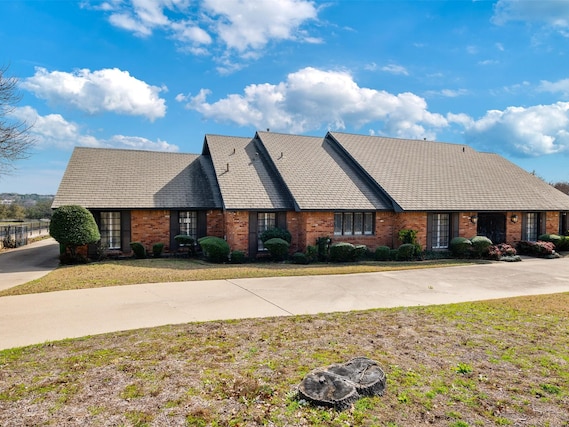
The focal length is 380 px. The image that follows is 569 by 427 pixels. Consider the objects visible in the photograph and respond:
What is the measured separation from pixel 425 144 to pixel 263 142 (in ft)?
37.0

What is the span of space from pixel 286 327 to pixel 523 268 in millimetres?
12323

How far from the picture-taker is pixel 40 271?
13877 millimetres

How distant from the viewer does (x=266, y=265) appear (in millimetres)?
15413

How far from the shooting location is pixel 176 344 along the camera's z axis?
19.5 ft

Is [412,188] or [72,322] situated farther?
[412,188]

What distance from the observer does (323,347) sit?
583cm

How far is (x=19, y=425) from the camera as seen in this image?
377cm

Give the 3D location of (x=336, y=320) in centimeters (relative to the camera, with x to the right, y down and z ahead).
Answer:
(102, 209, 739)

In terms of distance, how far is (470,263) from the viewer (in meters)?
16.2

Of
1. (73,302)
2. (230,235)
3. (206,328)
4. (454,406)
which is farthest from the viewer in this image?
(230,235)

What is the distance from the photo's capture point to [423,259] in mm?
17388

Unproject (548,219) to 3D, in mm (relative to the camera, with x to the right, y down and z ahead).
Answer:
(15030, 338, 21126)

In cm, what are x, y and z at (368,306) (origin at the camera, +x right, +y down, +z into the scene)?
(194, 214, 867)

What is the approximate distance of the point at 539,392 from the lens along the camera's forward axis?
14.7ft

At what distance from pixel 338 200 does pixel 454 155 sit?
1155 cm

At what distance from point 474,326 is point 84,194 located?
1627 cm

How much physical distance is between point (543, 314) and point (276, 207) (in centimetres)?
1123

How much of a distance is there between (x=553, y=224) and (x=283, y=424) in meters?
23.3

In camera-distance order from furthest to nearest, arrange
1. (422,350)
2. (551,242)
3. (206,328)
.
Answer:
(551,242), (206,328), (422,350)

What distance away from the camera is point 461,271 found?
45.4ft

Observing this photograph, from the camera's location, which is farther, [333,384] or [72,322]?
[72,322]

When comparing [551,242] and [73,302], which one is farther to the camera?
[551,242]
